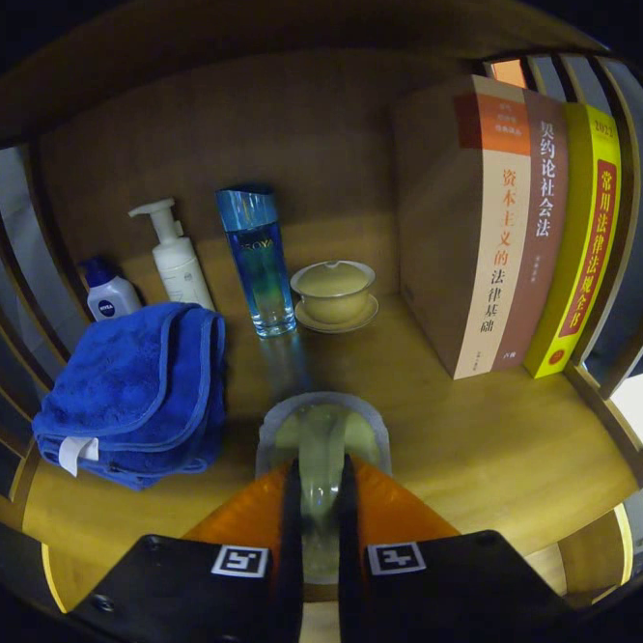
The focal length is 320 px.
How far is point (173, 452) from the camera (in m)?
0.189
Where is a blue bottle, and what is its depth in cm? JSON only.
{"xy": [259, 262], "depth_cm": 30.5}
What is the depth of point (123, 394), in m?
0.199
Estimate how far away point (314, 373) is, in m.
0.302
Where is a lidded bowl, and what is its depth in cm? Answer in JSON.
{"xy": [333, 294], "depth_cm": 30.5}
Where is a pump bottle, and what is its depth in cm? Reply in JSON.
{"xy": [176, 258], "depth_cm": 31.2}
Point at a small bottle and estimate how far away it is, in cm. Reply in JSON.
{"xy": [109, 291], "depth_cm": 31.8}
